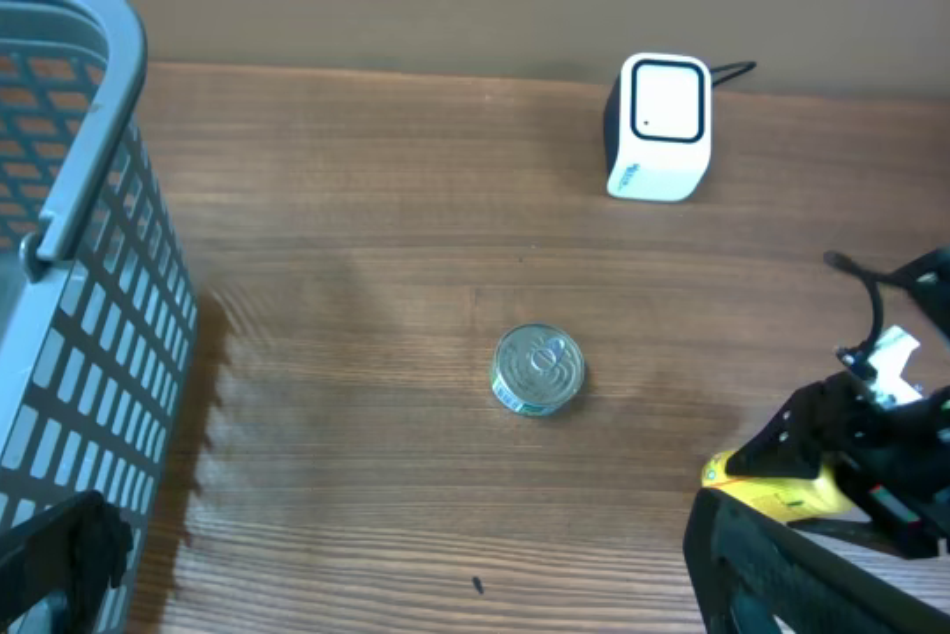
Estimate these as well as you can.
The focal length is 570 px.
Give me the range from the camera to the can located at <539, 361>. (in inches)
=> 19 in.
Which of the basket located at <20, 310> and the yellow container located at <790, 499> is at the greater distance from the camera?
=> The yellow container.
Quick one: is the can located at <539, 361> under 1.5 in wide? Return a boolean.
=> False
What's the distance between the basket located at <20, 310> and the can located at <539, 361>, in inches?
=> 15 in.
